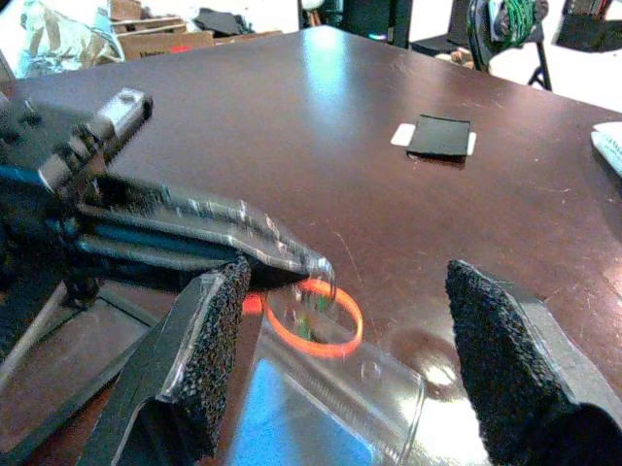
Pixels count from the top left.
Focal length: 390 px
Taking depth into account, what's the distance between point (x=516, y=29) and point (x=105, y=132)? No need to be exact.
1071 millimetres
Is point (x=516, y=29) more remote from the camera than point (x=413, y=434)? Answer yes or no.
yes
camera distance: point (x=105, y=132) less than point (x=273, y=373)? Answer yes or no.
yes
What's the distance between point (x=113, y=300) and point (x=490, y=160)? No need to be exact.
353 millimetres
